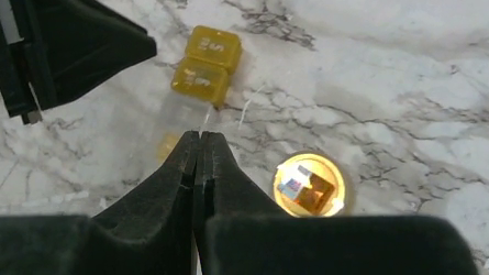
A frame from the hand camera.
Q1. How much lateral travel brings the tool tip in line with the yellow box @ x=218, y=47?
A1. right by 6 millimeters

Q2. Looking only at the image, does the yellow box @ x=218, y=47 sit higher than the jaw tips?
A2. yes

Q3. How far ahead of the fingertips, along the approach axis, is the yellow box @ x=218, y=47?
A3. 158 millimeters

